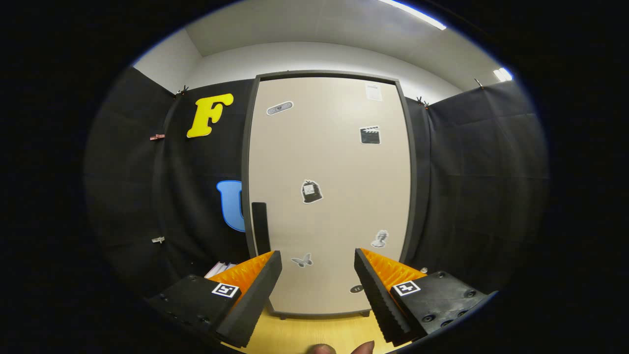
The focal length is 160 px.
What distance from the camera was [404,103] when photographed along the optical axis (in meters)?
0.337

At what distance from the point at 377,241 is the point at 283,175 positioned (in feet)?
0.889

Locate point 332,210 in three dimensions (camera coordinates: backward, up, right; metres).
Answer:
(-0.330, -0.064, 0.031)

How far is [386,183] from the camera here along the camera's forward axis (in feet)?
1.106

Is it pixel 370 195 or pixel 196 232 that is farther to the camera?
pixel 196 232

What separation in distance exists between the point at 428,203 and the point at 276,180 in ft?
3.133

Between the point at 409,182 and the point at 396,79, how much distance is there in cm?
34.6

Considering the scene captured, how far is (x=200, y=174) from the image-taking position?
0.729m

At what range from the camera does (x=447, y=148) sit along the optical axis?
0.723 m

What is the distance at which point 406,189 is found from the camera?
1.115ft

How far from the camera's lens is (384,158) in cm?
33.7

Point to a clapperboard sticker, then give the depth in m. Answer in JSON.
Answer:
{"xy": [370, 135], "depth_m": 0.335}

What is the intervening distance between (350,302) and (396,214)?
13.18 inches

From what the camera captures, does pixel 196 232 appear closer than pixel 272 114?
No

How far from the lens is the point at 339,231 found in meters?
0.331

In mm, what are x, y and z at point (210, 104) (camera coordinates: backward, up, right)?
(-707, 551, -661)

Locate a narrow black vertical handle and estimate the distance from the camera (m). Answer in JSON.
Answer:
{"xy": [260, 227], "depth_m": 0.320}

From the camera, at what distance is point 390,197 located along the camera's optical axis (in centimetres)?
33.8

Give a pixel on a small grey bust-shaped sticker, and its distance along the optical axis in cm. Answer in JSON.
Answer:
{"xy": [379, 239], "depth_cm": 33.8}

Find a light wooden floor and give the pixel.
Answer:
(314, 334)

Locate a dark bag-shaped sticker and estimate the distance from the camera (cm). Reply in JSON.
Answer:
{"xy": [311, 191], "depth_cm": 32.7}

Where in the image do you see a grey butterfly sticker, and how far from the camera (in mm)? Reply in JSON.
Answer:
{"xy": [300, 262], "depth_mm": 327}

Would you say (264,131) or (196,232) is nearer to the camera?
(264,131)
